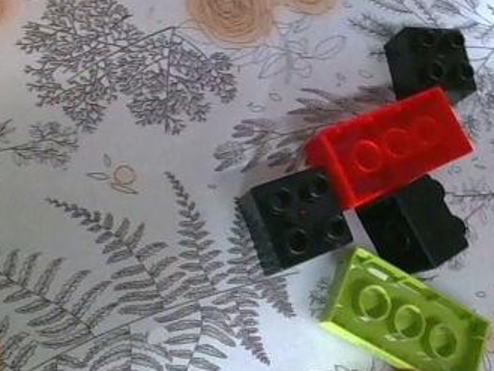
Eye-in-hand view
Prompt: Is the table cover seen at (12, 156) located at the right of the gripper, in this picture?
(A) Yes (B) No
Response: B

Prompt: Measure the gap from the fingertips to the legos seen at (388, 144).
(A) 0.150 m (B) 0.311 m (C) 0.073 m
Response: A

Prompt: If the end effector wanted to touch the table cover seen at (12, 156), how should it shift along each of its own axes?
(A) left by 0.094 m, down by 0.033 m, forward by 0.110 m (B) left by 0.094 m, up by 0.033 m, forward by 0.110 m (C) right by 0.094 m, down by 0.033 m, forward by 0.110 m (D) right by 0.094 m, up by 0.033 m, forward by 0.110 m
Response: A

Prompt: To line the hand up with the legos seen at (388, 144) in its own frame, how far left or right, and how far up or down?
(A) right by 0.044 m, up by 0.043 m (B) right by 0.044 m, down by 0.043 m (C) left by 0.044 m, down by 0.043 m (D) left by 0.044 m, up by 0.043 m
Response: B

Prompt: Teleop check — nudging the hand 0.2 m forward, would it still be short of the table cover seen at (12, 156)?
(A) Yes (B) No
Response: B

